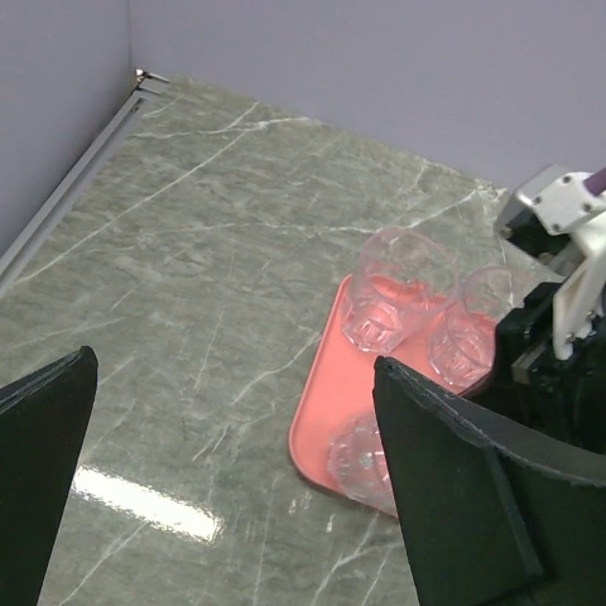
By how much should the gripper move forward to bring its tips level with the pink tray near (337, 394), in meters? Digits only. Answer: 0.136
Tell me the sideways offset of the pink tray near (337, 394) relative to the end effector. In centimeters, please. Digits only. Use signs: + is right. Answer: +7.8
